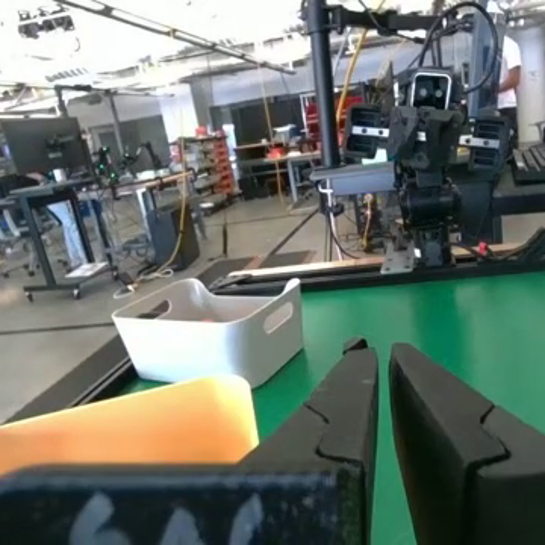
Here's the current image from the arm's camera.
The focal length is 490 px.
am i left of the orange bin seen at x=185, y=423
Nope
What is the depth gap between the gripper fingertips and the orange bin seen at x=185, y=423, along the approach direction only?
Something like 9.3 in.
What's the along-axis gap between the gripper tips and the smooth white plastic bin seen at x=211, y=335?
Around 13.5 in forward.
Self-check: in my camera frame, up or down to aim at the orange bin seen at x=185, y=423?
Needs to go down.
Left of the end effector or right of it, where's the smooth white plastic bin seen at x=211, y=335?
Should be left.
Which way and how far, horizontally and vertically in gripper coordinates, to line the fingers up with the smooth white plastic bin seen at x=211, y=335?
Go 5.5 in left and 6.5 in down.
